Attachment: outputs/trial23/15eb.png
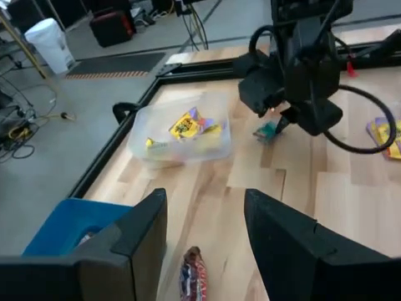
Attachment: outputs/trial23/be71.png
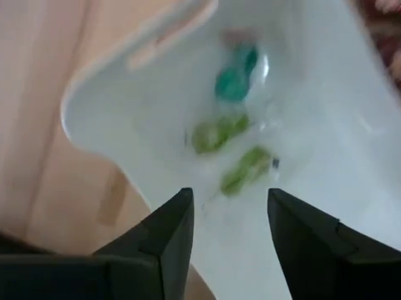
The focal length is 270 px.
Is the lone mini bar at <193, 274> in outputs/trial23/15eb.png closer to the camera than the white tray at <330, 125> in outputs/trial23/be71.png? nope
